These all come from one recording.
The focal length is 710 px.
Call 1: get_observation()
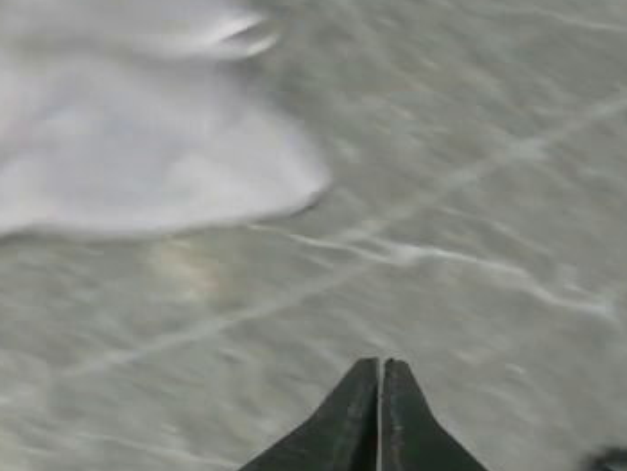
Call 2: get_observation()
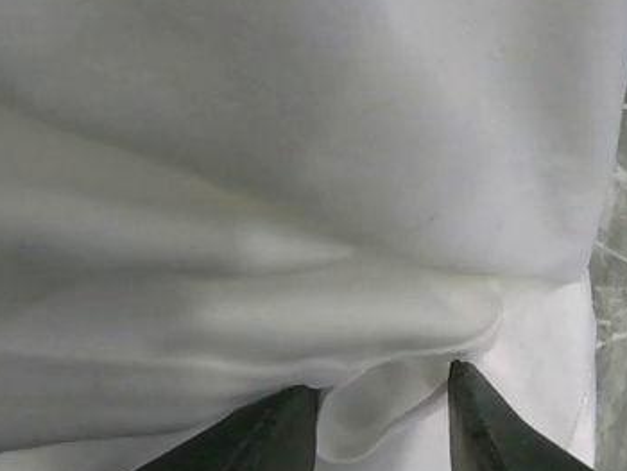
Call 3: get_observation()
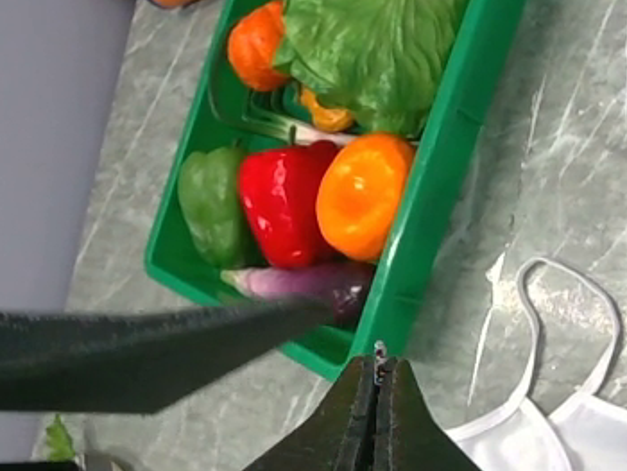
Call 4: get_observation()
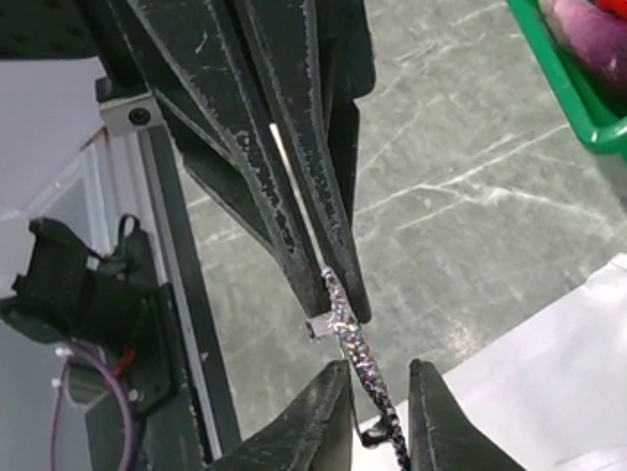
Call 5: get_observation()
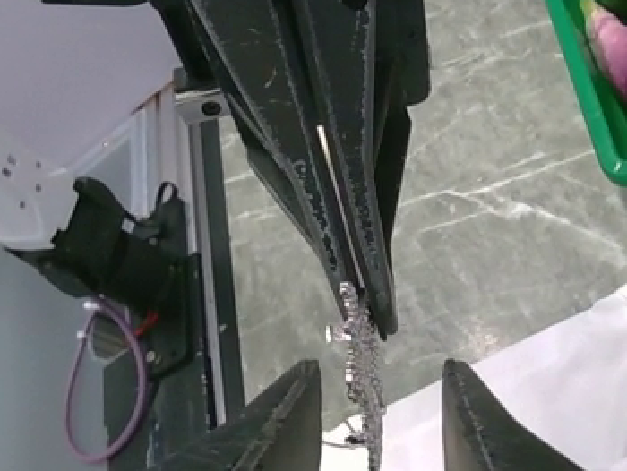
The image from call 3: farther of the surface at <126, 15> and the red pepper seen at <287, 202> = surface at <126, 15>
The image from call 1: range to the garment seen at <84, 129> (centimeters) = 46
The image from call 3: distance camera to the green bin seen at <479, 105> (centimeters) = 45
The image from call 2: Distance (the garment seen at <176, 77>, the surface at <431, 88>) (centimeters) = 4
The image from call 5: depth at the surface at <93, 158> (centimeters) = 93
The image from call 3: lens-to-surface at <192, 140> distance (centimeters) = 58
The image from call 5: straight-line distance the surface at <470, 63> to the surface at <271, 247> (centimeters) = 23
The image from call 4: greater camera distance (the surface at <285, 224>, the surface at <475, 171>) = surface at <475, 171>
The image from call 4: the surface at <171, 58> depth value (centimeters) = 15
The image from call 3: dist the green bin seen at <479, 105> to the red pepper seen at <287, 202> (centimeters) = 14
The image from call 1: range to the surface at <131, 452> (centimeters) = 42
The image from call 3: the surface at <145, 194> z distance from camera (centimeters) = 72
